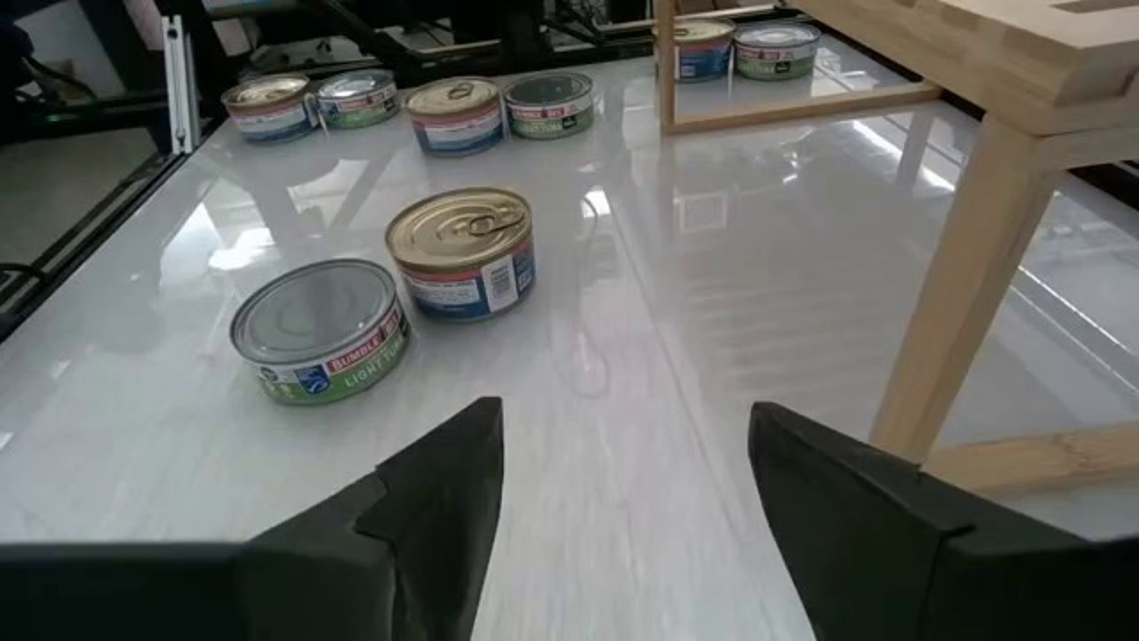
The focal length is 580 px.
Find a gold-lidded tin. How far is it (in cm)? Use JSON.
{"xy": [271, 105], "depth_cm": 56.4}
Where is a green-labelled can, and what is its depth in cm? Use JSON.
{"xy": [776, 45], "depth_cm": 57.2}
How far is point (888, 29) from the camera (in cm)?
17.4
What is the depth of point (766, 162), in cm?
45.5
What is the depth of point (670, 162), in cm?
47.1
